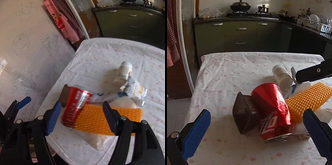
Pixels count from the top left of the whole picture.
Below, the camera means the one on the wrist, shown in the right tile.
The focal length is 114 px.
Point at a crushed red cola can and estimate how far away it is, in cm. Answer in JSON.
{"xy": [272, 107], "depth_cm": 19.2}
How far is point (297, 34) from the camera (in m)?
1.296
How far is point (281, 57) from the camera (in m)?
0.501
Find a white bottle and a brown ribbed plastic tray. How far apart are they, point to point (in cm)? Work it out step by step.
White bottle: pixel (281, 76), depth: about 32.9 cm
Brown ribbed plastic tray: pixel (245, 112), depth: about 20.0 cm
Difference in the image plane: about 11.8 cm
Depth difference = 32.9 - 20.0 = 12.9 cm
Straight-line distance = sqrt(difference in the image plane^2 + depth difference^2) = sqrt(11.8^2 + 12.9^2) = 17.5 cm
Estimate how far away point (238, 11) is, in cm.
151.6
